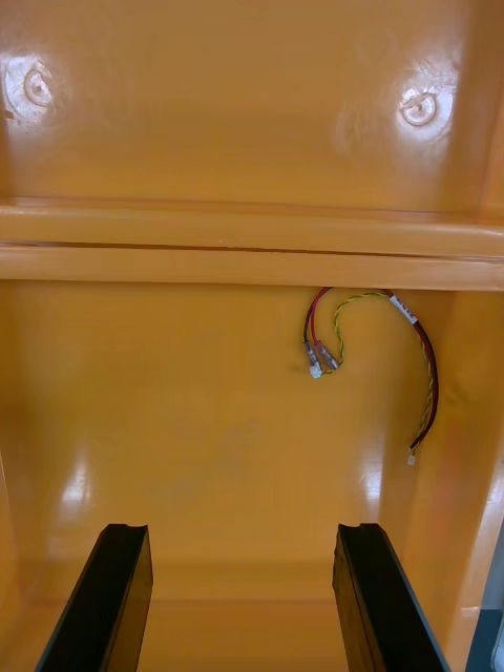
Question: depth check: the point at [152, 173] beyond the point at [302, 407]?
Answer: No

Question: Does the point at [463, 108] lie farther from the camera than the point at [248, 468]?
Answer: No

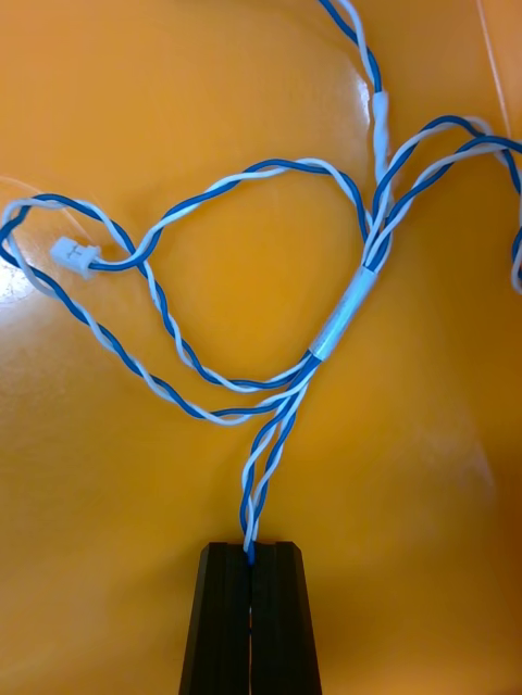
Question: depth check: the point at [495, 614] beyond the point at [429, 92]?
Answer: Yes

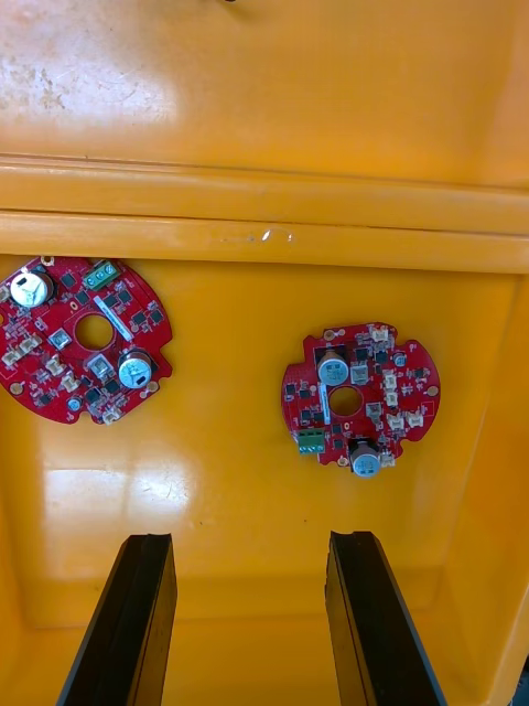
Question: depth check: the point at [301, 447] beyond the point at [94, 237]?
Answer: Yes

